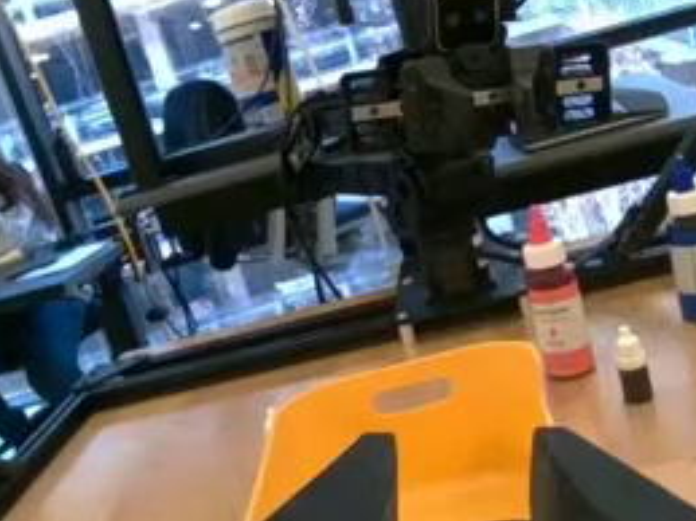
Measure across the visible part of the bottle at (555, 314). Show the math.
True span ≈ 13.0 cm
Endpoints: (534, 207), (568, 376)
Span in pixels = √((568 − 534)² + (376 − 207)²) = 172 px
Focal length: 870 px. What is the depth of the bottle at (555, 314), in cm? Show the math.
Distance from the camera = focal length × true span ÷ span in pixels = 870 × 13.0 ÷ 172 = 65.8 cm
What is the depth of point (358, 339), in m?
0.852
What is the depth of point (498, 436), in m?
0.520
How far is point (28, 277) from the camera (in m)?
2.420
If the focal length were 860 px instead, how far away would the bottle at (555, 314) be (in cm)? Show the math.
Distance from the camera = focal length × true span ÷ span in pixels = 860 × 13.0 ÷ 172 = 65.0 cm
